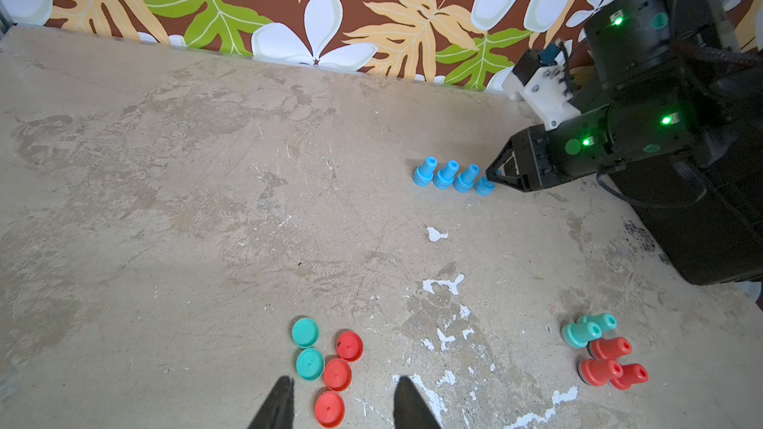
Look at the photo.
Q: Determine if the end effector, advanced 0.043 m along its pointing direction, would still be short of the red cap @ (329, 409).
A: yes
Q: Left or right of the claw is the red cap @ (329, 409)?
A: left
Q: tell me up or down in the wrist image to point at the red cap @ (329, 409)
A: The gripper should go down.
